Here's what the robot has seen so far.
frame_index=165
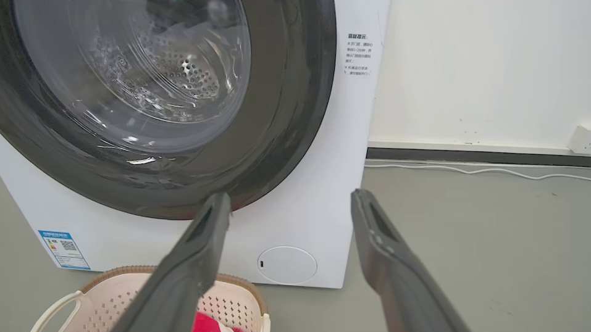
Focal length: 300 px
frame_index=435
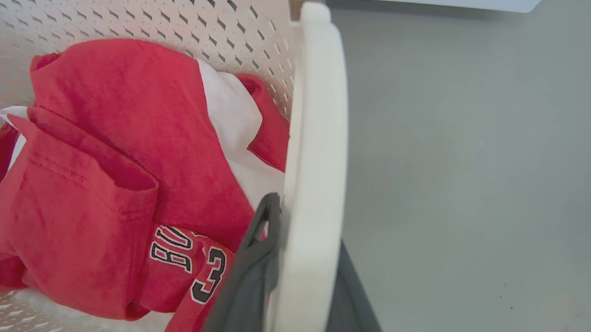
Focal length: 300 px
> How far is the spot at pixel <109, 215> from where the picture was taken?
14.2 centimeters
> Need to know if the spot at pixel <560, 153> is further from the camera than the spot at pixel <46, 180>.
Yes
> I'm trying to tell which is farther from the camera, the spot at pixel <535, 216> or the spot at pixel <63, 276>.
The spot at pixel <535, 216>
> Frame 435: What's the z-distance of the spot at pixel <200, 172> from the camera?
15.6 centimeters
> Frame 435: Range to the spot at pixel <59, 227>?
15.4 centimeters
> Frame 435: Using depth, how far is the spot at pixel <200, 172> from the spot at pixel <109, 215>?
4.7 centimeters
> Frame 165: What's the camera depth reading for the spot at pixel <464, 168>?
122.2 centimeters
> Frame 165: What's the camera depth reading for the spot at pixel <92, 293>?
49.1 centimeters
